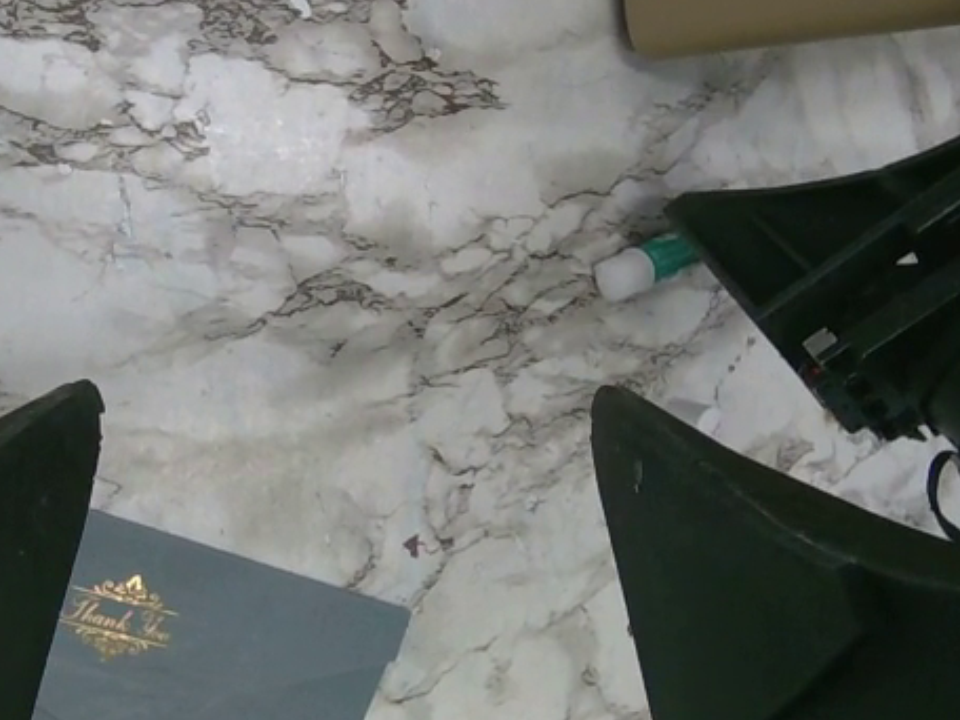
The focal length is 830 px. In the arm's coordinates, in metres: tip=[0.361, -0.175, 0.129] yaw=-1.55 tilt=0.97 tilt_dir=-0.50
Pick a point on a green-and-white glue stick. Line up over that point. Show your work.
Green-and-white glue stick: pixel (638, 268)
Going straight down, the gripper lands at: (131, 340)
Gap right in the picture: about 0.208 m
Gap up in the picture: about 0.016 m
Picture right, in the arm's axes = (cos(yaw), sin(yaw)) = (cos(-1.55), sin(-1.55)) = (0.021, -1.000)
Picture up, in the arm's axes = (-sin(yaw), cos(yaw)) = (1.000, 0.021)
Move = gap right * picture right + gap up * picture up = 0.208 * (0.021, -1.000) + 0.016 * (1.000, 0.021) = (0.020, -0.208) m
Target = tip + move = (0.361, -0.175) + (0.020, -0.208) = (0.381, -0.383) m
Distance to move = sqrt(0.020^2 + (-0.208)^2) = 0.209 m
Lined up before the move (within 0.02 m)? 0.209 >= 0.02, so no
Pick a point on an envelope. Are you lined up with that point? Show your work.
Envelope: pixel (213, 670)
Going straight down, the gripper lands at: (131, 340)
Gap right in the picture: about 0.025 m
Gap up in the picture: about -0.111 m
Picture right, in the arm's axes = (cos(yaw), sin(yaw)) = (cos(-1.55), sin(-1.55)) = (0.021, -1.000)
Picture up, in the arm's axes = (-sin(yaw), cos(yaw)) = (1.000, 0.021)
Move = gap right * picture right + gap up * picture up = 0.025 * (0.021, -1.000) + (-0.111) * (1.000, 0.021) = (-0.110, -0.027) m
Target = tip + move = (0.361, -0.175) + (-0.110, -0.027) = (0.251, -0.202) m
Distance to move = sqrt((-0.110)^2 + (-0.027)^2) = 0.113 m
Lined up (within 0.02 m)? 0.113 >= 0.02, so no
